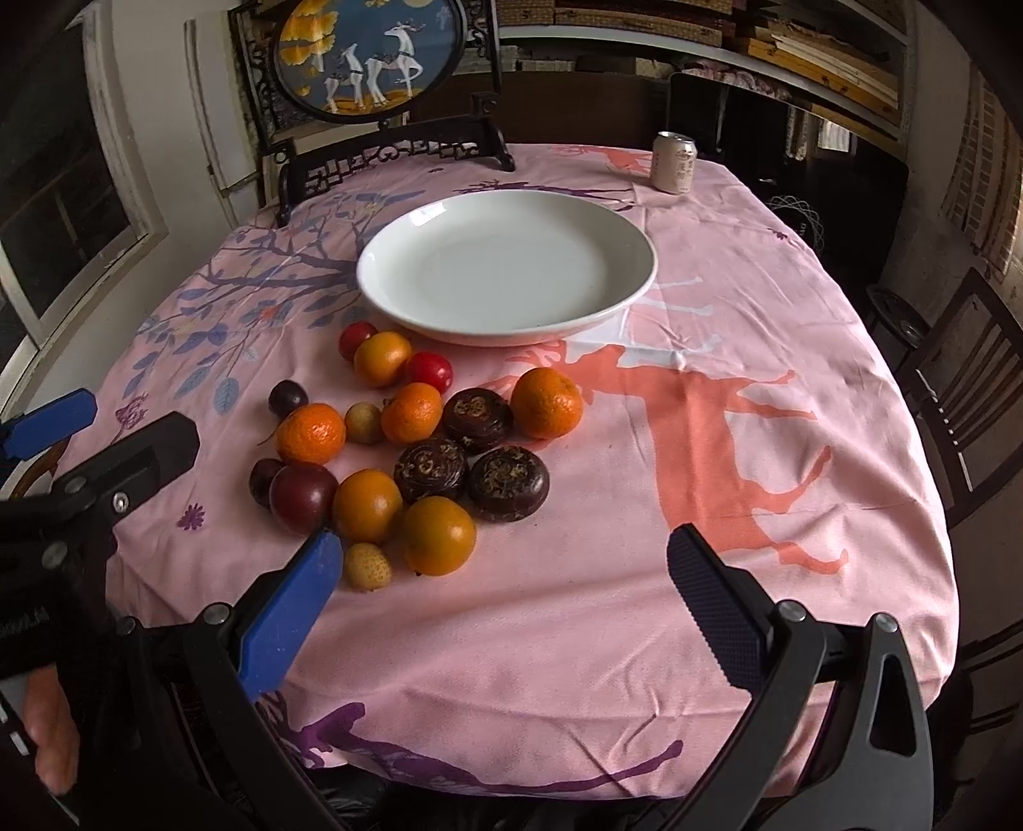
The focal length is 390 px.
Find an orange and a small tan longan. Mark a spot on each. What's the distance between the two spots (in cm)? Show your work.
Orange: at (438, 535), depth ~ 16.8 cm
Small tan longan: at (367, 566), depth ~ 16.6 cm
Offset in the image plane ~ 3.8 cm
Depth offset = 16.8 - 16.6 = 0.2 cm
Distance = sqrt(offset in the image plane**2 + depth offset**2) = sqrt(3.8**2 + 0.2**2) = 3.8 cm
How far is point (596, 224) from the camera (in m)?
0.354
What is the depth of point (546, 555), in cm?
18.6
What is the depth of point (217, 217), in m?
1.058
